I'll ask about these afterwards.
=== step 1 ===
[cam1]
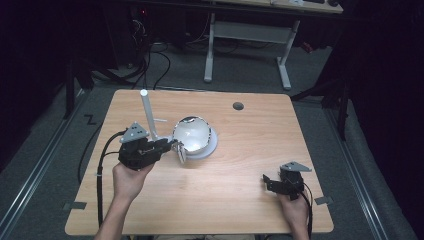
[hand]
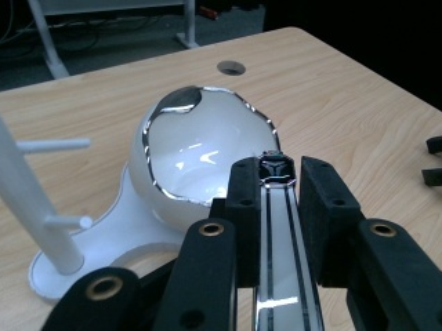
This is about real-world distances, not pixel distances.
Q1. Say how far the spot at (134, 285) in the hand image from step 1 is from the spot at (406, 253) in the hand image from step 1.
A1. 5.5 cm

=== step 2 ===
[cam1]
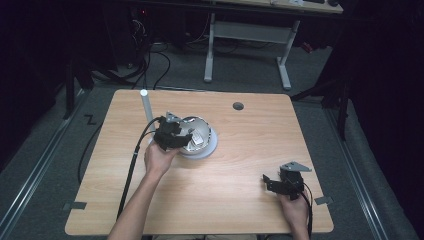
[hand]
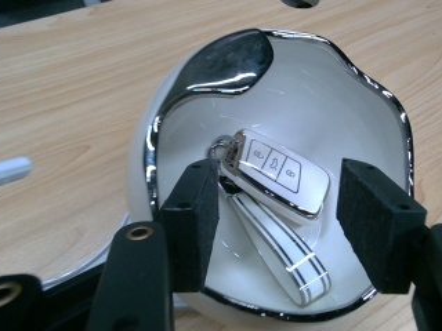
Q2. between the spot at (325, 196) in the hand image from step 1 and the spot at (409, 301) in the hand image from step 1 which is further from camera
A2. the spot at (325, 196) in the hand image from step 1

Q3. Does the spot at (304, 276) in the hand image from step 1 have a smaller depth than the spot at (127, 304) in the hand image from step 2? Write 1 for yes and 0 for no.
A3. 0

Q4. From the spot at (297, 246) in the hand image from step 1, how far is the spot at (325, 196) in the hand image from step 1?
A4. 1.7 cm

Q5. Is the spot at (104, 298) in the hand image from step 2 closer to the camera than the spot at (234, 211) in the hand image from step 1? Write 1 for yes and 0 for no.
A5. 1

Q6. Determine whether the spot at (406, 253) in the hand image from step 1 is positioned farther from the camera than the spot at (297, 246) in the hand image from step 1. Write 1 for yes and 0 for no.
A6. 0

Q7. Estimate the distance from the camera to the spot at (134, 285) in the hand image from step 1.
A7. 5.7 cm

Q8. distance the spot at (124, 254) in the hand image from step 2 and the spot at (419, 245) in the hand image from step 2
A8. 6.9 cm

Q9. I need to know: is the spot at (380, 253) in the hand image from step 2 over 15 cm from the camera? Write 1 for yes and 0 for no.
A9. 0

